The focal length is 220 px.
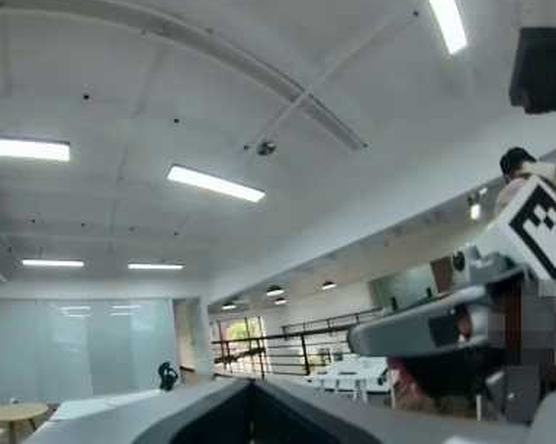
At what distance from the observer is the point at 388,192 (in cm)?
267.1

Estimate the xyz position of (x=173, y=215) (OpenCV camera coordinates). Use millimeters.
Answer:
(-1975, -185, 3908)

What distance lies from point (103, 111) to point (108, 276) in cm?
379.8

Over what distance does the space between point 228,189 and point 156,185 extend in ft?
5.01

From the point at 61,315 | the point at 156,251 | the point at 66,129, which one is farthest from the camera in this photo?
the point at 156,251

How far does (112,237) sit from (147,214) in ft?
3.23

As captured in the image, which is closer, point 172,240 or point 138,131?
point 138,131

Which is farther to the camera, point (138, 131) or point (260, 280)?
point (260, 280)

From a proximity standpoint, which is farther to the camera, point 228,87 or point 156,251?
point 156,251

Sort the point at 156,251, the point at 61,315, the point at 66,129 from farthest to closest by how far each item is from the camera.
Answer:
the point at 156,251 → the point at 61,315 → the point at 66,129

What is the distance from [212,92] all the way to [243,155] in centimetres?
106.3

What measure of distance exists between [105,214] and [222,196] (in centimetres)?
216.0

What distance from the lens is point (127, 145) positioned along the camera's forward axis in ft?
7.66

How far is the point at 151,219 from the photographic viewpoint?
3808 millimetres

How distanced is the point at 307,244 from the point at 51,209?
14.034ft

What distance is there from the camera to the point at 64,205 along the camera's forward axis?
2.62m

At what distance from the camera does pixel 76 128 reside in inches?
71.81

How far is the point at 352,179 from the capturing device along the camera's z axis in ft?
10.00

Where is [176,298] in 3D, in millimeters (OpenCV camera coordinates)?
(-2551, 1862, 4836)

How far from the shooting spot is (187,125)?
242.7 cm

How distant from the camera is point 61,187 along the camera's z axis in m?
2.34

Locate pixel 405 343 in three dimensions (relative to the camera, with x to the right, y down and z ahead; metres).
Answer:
(0.091, 0.077, 0.126)

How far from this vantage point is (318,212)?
331.7cm
